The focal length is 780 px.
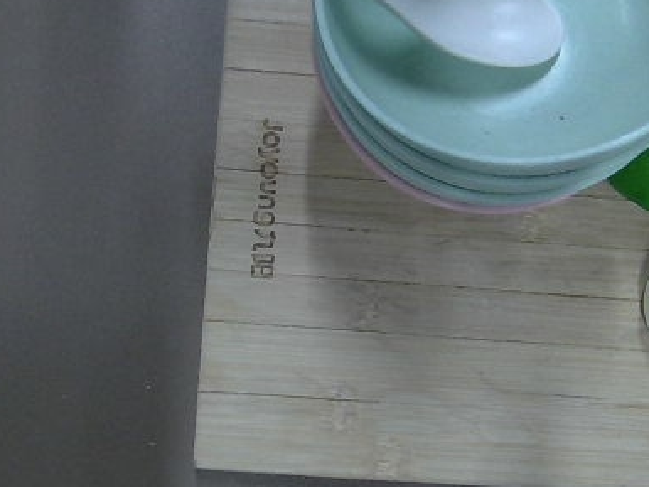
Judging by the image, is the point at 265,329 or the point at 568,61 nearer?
the point at 568,61

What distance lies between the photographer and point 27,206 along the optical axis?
35.1 cm

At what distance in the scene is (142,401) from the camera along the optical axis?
34.3 centimetres

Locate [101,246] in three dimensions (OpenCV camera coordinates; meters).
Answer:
(-0.101, 0.002, 0.350)

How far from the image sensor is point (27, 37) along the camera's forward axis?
0.36m

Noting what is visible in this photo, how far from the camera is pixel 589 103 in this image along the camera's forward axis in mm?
288

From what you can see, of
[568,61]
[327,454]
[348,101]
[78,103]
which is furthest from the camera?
[78,103]

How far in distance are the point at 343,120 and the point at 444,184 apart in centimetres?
4.3

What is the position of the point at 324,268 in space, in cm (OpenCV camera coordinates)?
(0.0, 1.1, 34.5)

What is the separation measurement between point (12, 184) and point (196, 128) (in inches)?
3.41

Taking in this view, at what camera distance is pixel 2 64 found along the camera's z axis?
1.176ft

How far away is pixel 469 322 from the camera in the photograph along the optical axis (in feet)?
1.14

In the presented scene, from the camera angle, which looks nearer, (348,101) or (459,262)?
(348,101)

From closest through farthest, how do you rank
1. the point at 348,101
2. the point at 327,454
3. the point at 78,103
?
the point at 348,101 → the point at 327,454 → the point at 78,103

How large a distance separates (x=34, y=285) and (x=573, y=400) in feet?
0.81

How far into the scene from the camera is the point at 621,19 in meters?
0.29

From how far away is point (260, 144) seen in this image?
0.35m

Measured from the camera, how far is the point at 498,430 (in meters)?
0.34

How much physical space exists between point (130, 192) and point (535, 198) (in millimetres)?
181

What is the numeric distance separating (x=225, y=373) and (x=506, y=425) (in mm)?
127

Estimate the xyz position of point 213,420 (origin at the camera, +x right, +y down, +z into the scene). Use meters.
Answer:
(-0.048, 0.077, 0.334)

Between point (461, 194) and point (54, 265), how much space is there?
0.612 feet
